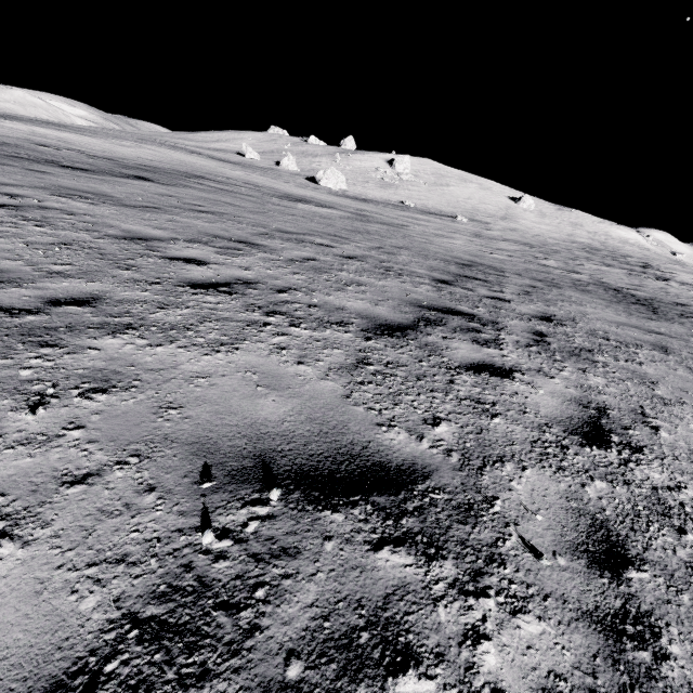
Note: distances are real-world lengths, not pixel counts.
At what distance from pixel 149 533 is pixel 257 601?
1.65 ft

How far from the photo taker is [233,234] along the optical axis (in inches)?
278

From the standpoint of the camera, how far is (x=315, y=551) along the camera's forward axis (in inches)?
56.2

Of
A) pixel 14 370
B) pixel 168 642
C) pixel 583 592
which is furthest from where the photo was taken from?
pixel 14 370

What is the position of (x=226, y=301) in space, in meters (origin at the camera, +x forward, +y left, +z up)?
(3.73, 1.29, 0.48)

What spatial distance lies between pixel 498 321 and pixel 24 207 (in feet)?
25.3

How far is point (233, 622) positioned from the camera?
116 centimetres

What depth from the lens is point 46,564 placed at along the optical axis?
1.20 m

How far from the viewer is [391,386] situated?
284cm

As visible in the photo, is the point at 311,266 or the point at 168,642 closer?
the point at 168,642

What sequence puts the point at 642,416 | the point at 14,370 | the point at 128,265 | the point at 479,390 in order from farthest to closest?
the point at 128,265
the point at 642,416
the point at 479,390
the point at 14,370

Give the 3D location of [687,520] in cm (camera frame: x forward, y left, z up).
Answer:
(212, -209, -106)

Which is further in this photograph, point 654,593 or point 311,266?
point 311,266

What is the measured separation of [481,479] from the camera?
2053 millimetres

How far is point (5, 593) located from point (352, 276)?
5.46 meters

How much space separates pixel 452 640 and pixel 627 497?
1.70 metres

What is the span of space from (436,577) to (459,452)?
92 cm

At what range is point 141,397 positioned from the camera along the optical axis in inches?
80.5

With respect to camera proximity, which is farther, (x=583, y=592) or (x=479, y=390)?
(x=479, y=390)

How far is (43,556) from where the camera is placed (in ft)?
4.00

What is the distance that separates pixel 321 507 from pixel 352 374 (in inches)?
53.6

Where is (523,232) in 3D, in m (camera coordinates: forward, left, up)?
(44.53, -22.75, 14.68)

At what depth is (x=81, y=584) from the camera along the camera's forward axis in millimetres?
1167
